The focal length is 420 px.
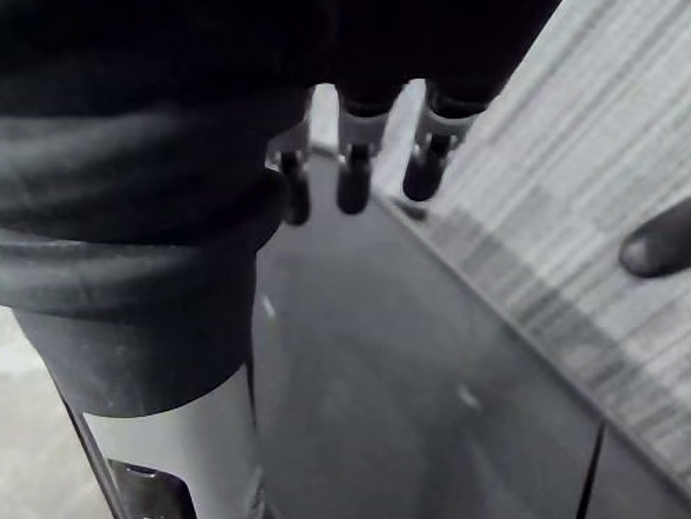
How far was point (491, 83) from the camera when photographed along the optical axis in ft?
0.36

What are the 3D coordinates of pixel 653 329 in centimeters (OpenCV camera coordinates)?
(37.7, 8.6, 53.9)

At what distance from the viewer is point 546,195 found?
1.930 ft

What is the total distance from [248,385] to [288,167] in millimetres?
74

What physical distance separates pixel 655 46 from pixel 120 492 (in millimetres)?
652

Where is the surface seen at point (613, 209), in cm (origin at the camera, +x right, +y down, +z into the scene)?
(33.5, -6.4, 54.7)

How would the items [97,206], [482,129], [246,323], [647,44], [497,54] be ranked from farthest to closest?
1. [482,129]
2. [647,44]
3. [497,54]
4. [246,323]
5. [97,206]

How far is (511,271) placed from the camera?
0.63m

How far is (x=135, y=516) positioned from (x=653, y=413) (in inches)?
25.42

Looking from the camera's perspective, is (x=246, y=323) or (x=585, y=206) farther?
(x=585, y=206)

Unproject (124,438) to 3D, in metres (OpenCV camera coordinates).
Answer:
(-0.036, 0.029, 0.068)

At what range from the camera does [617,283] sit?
55.5cm

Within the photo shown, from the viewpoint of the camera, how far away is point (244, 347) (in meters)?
0.08

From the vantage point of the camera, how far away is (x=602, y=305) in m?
0.57

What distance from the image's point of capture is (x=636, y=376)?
0.55 m

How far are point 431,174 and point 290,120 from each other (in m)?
0.12

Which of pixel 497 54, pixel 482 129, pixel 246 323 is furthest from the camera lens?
pixel 482 129

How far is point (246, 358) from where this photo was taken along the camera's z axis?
78 millimetres

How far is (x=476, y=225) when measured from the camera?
64.9 cm

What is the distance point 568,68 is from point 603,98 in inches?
2.34

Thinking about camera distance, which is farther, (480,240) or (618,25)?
(480,240)

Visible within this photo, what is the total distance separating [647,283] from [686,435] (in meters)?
0.19

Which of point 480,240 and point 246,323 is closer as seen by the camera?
point 246,323
